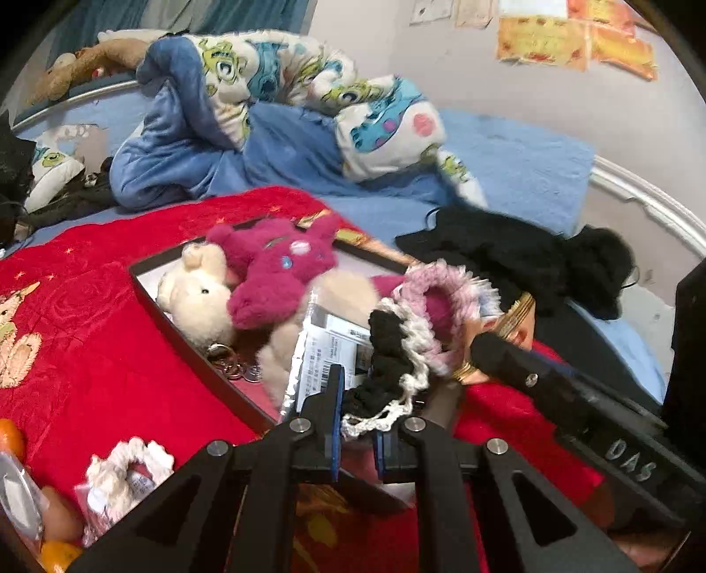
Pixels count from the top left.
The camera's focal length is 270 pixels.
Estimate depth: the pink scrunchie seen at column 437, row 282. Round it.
18 cm
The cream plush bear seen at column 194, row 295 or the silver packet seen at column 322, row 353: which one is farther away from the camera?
The cream plush bear
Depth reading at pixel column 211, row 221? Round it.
43 cm
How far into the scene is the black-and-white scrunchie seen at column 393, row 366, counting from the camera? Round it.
10 cm
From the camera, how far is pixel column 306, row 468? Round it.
6 cm
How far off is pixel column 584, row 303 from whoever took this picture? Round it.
36 cm
